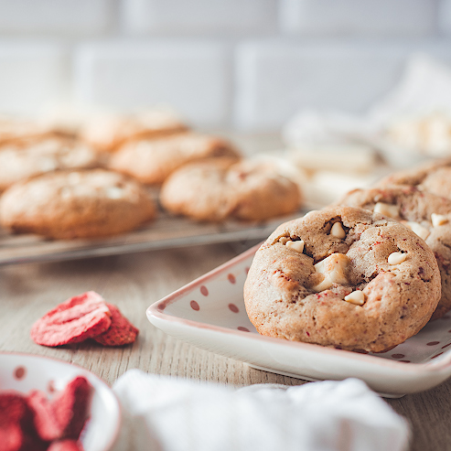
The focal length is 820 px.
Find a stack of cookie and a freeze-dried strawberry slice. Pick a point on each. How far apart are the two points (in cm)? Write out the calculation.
Stack of cookie: pixel (401, 252), depth: about 29.7 cm
Freeze-dried strawberry slice: pixel (72, 321), depth: about 34.3 cm
Offset in the image plane: about 13.3 cm
Depth offset = 34.3 - 29.7 = 4.6 cm
Distance = sqrt(offset in the image plane^2 + depth offset^2) = sqrt(13.3^2 + 4.6^2) = 14.1 cm
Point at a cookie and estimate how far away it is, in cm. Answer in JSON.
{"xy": [342, 281], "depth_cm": 29.3}
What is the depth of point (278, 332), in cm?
28.4
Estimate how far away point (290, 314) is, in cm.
28.2
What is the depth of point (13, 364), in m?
0.275
